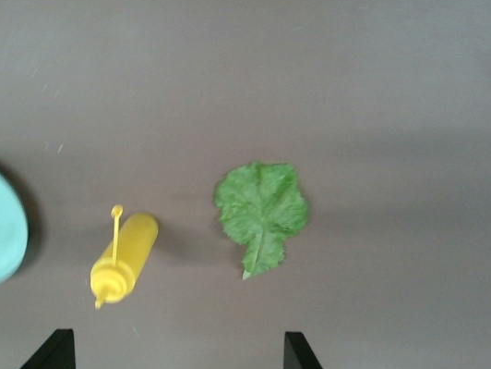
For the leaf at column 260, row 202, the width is 4.3 inches.
